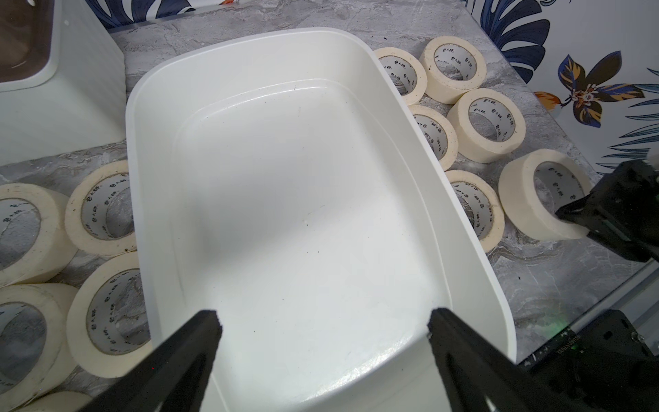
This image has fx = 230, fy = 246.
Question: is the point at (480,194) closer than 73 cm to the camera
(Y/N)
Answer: Y

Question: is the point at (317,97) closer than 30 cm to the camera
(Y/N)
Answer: N

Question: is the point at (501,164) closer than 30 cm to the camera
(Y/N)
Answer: N

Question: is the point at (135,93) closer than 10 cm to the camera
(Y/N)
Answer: N

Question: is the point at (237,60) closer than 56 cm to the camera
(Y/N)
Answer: Y

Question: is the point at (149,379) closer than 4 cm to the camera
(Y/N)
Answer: N

